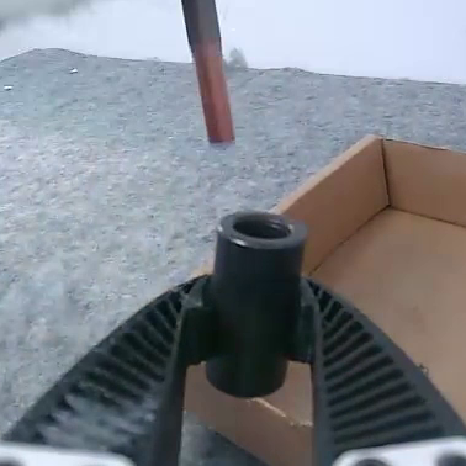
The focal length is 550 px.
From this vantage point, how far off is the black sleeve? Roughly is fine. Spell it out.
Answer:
One hundred eight millimetres.
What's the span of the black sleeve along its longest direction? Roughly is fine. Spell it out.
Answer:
Thirty-eight millimetres.
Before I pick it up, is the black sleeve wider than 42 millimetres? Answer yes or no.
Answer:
No.
